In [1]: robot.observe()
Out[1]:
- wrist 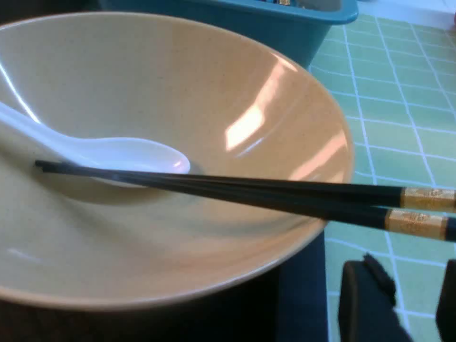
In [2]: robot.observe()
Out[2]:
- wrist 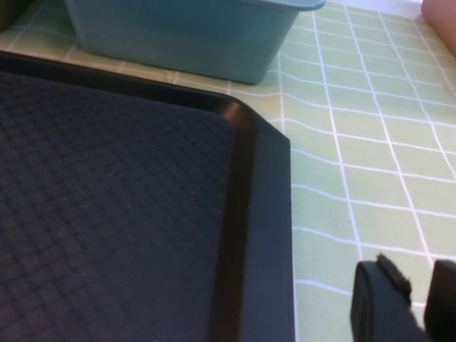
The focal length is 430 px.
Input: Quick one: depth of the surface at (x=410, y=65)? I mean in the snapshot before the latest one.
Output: Approx. 467 mm
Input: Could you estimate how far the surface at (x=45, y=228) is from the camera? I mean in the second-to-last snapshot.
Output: Approx. 235 mm
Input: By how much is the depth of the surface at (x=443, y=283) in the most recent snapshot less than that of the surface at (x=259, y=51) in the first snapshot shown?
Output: 170 mm
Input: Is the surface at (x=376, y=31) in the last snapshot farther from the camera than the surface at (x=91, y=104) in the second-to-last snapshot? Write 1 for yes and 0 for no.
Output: 1
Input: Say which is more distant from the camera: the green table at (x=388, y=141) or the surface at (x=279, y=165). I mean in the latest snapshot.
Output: The green table at (x=388, y=141)
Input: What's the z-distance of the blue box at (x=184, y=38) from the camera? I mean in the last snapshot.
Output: Approx. 361 mm
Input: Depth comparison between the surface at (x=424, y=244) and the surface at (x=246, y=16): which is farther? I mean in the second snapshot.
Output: The surface at (x=246, y=16)
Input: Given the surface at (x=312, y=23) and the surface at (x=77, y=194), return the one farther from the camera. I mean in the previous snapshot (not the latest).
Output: The surface at (x=312, y=23)
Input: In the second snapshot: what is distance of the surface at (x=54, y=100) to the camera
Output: Approx. 333 mm
